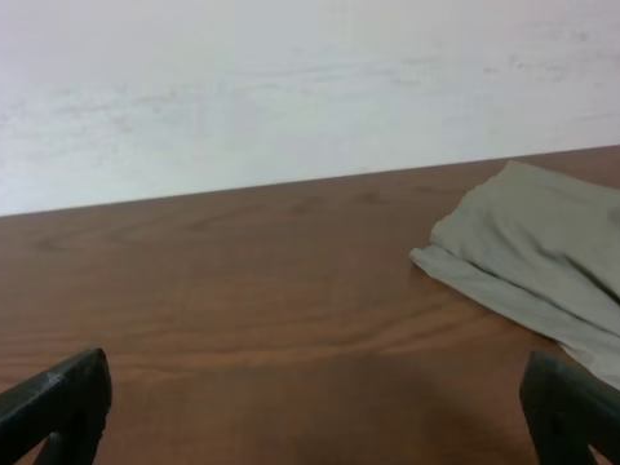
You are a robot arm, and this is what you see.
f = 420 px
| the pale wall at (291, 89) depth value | 0.54 metres |
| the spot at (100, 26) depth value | 0.49 metres |
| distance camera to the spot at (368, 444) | 0.26 metres |
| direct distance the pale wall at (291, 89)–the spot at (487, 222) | 0.29 metres |
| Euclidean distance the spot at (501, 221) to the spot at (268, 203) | 0.29 metres |
